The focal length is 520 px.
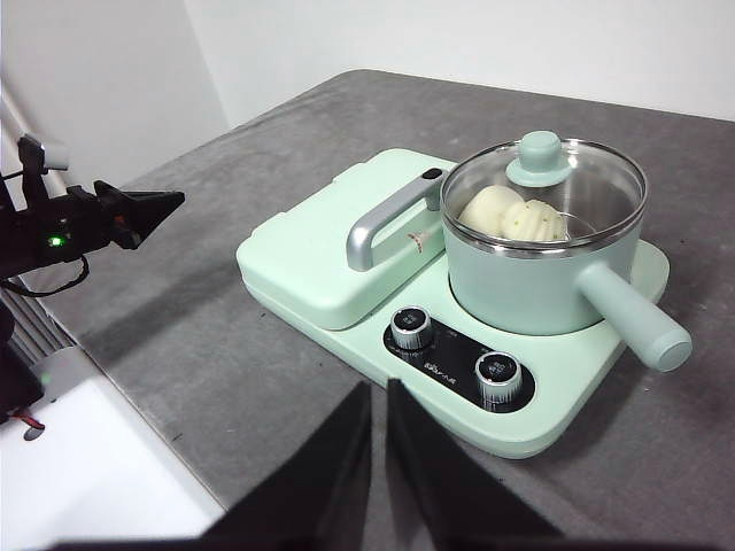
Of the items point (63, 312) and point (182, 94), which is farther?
point (182, 94)

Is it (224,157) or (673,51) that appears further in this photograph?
(224,157)

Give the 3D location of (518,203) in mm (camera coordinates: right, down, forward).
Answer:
(114, -57, 417)

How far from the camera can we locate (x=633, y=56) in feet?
2.483

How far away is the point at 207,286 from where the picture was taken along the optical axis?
628mm

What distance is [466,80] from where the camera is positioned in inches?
38.28

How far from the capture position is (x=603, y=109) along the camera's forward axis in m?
0.799

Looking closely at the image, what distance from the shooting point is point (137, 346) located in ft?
1.866

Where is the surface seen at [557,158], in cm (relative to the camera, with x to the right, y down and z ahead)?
(13.4, -8.5, 38.5)

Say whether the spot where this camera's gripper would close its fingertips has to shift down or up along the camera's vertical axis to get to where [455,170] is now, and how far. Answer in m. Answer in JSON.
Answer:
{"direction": "up", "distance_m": 0.119}

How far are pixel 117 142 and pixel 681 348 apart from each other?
4.947 ft

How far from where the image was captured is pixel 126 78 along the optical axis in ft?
4.591

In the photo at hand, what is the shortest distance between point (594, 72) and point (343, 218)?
529mm

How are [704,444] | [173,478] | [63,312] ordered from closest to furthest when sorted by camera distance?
[704,444] → [173,478] → [63,312]

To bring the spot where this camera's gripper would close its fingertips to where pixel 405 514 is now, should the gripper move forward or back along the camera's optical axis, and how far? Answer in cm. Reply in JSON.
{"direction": "back", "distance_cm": 2.8}

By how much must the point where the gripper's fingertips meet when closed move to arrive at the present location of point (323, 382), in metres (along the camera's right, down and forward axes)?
(-0.051, 0.072, 0.361)

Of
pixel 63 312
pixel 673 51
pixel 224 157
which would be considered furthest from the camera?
pixel 224 157

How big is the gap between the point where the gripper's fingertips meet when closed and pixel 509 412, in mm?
267

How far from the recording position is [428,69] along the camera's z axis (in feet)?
3.330

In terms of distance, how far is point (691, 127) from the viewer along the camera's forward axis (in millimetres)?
713

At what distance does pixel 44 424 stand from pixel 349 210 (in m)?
0.366

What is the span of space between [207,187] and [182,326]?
0.320 m

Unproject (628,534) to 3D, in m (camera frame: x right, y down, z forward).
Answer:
(0.167, 0.173, 0.344)

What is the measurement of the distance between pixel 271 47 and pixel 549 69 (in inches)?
29.44

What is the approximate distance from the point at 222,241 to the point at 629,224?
511 mm

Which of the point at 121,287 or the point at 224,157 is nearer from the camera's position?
the point at 121,287

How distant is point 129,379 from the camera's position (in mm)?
532
